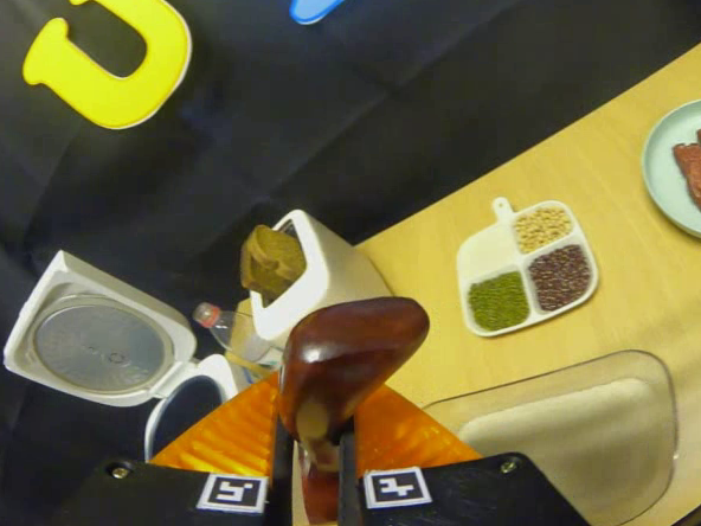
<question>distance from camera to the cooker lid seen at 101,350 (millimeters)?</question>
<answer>That's 415 millimeters.</answer>
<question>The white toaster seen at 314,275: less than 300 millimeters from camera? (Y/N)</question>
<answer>N</answer>
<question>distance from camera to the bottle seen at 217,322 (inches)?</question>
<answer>Looks like 17 inches.</answer>
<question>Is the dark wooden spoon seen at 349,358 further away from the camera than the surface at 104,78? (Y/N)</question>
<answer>N</answer>
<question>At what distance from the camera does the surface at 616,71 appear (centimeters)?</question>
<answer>The camera is 45 centimeters from the surface at 616,71.</answer>
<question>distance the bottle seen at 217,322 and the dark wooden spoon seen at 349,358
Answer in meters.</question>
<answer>About 0.38 meters.</answer>
